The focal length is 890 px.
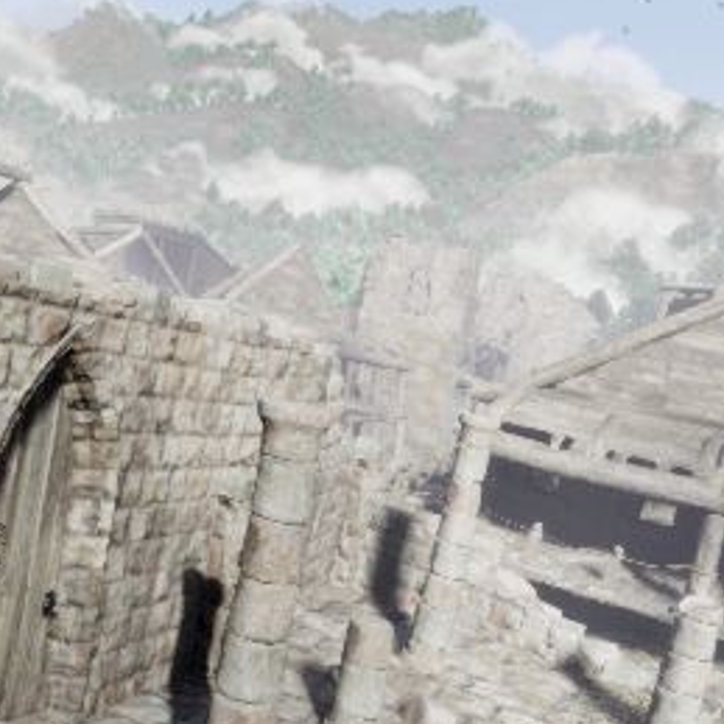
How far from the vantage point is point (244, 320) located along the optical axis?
468 inches

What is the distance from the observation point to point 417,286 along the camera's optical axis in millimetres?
58002

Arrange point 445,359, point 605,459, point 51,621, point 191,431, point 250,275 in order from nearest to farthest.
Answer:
1. point 51,621
2. point 191,431
3. point 605,459
4. point 250,275
5. point 445,359

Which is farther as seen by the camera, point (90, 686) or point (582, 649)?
point (582, 649)

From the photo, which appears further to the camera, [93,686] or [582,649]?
[582,649]

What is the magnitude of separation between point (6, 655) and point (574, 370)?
591 inches

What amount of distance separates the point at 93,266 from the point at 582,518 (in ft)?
50.7

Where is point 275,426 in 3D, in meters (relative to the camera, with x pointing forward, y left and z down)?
(7.45, 0.76, 0.54)

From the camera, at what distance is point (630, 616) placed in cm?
1977

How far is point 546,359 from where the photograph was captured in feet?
243

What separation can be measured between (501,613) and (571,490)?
493cm

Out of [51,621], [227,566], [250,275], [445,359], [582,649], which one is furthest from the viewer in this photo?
[445,359]

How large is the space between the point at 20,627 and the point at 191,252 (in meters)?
51.9

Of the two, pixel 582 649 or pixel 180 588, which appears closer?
pixel 180 588

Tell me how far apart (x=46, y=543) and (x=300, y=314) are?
96.7 ft

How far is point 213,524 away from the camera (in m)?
11.8

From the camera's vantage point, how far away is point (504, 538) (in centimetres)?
2002

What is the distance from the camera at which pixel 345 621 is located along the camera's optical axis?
15.3 m

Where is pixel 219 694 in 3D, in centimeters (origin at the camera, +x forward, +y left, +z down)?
(753, 124, 281)

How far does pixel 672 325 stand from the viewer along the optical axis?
20.1 meters

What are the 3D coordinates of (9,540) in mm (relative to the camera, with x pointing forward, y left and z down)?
(8425, 3467, 1756)

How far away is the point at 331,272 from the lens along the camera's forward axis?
211 feet

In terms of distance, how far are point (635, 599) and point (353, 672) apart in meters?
8.61
